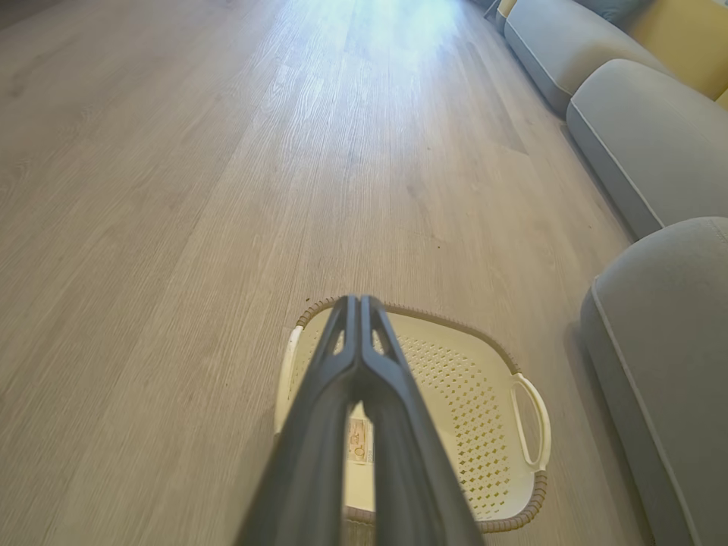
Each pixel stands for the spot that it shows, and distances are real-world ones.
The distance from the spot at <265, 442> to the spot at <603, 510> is 528 millimetres.
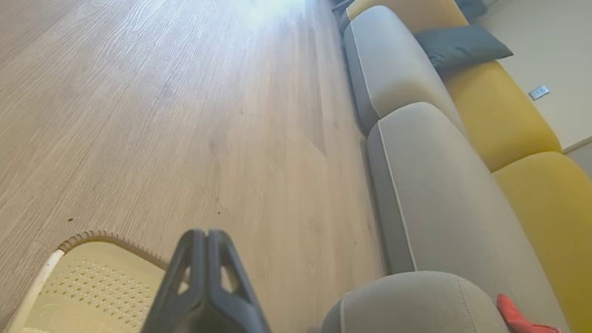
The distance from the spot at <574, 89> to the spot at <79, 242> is 2945 millimetres.
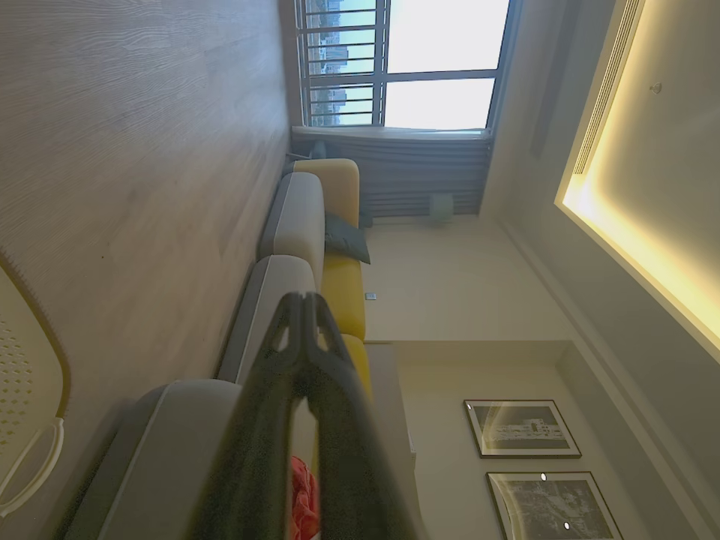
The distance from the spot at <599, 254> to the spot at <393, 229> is 1902 millimetres.
